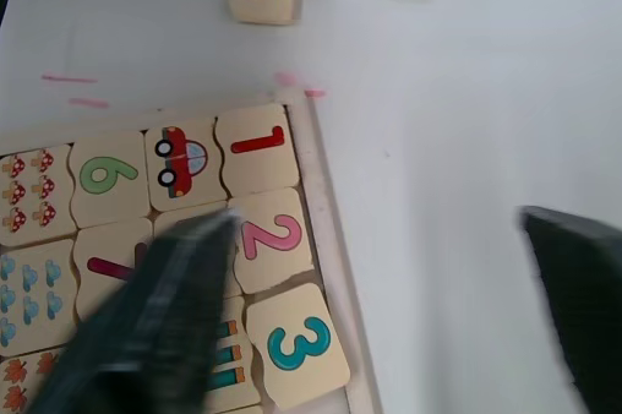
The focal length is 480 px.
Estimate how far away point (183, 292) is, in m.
0.071
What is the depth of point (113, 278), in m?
0.164
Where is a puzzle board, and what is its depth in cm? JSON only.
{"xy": [76, 199], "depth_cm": 17.4}
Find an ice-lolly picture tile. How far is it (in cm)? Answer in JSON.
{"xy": [252, 135], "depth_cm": 18.3}
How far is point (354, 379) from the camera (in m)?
0.159
